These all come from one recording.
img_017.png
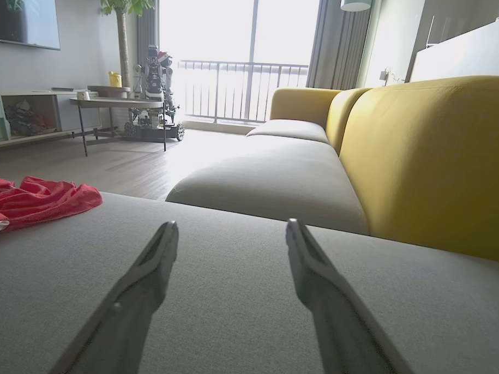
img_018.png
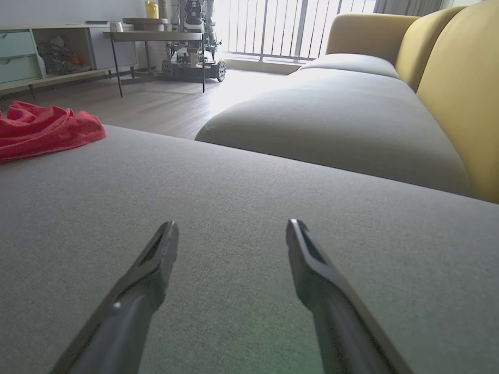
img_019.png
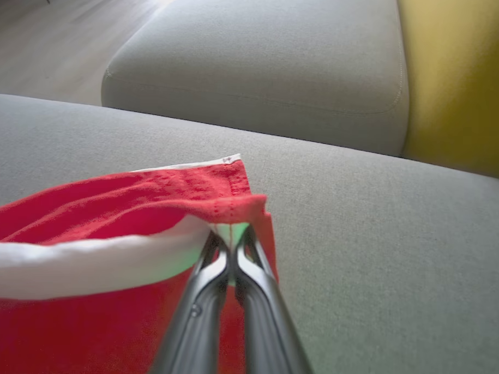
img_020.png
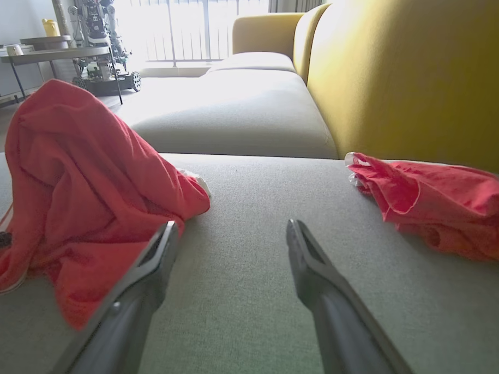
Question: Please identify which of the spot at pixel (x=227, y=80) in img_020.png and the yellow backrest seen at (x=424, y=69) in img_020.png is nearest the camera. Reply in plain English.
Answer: The closer one is the yellow backrest seen at (x=424, y=69) in img_020.png.

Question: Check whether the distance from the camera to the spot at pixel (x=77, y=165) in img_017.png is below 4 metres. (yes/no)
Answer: yes

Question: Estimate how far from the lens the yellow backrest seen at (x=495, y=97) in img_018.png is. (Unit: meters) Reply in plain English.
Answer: Its depth is about 0.56 metres.

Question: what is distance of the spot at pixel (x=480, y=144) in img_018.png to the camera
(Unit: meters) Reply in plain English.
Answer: About 0.56 metres from the camera.

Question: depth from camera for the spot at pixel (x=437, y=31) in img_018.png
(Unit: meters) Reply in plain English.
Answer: About 1.34 metres from the camera.

